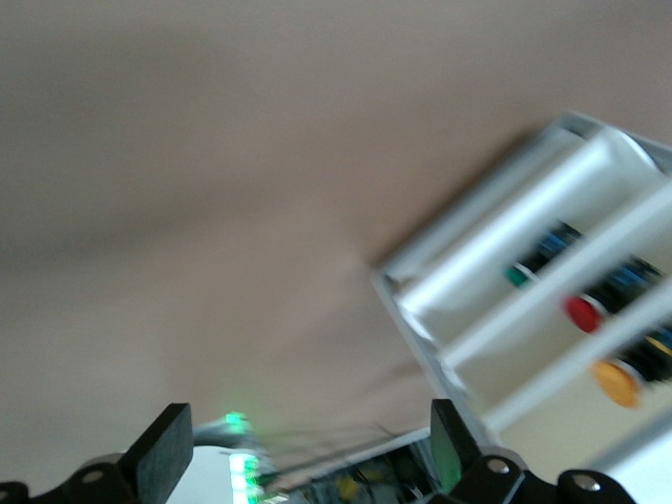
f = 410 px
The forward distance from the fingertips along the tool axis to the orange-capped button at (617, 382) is 13 centimetres.
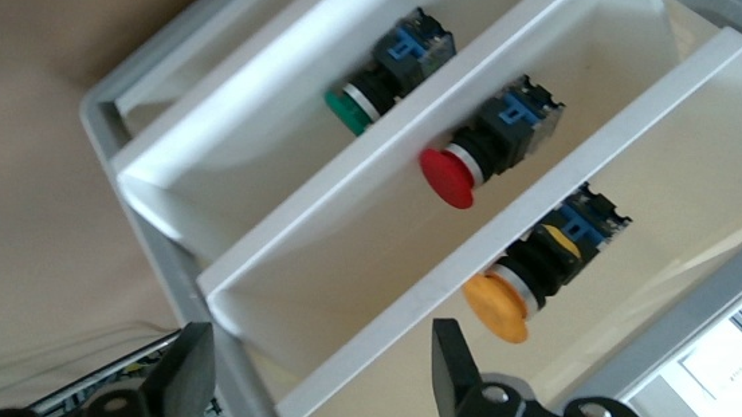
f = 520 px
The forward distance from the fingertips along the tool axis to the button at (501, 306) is 5 centimetres.
